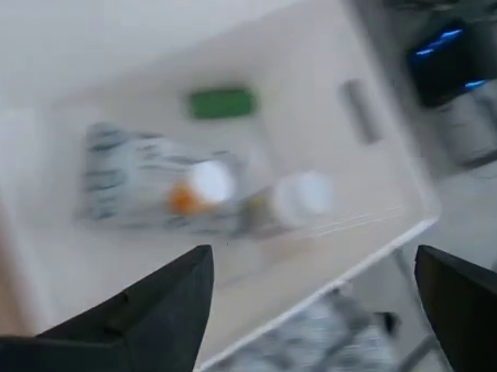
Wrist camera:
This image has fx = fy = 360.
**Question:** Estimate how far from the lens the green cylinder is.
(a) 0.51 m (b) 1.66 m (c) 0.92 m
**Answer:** a

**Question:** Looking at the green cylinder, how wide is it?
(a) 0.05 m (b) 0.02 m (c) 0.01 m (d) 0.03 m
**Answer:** a

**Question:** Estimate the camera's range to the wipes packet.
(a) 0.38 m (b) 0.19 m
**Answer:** a

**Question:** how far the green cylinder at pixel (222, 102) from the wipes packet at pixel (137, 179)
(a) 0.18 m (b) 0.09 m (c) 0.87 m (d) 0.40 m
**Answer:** a

